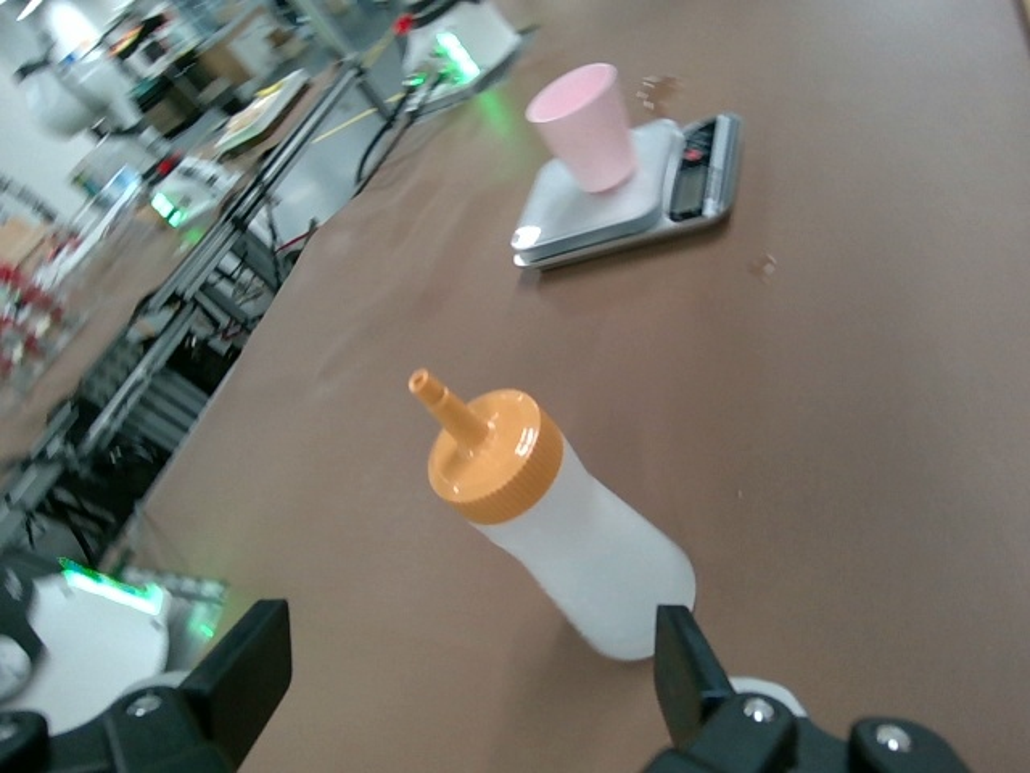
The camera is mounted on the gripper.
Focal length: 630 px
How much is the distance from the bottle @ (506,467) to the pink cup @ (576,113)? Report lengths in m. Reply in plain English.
The distance separating the bottle @ (506,467) and the pink cup @ (576,113) is roughly 0.36 metres.
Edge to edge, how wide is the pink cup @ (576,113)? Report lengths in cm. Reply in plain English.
Width-wise, the pink cup @ (576,113) comes in at 7 centimetres.
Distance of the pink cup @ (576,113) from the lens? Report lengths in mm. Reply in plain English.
The range from the camera to the pink cup @ (576,113) is 484 millimetres.
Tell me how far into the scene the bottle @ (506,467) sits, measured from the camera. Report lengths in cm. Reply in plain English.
The z-distance from the camera to the bottle @ (506,467) is 22 centimetres.
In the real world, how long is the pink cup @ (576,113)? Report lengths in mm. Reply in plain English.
The span of the pink cup @ (576,113) along its longest direction is 102 millimetres.
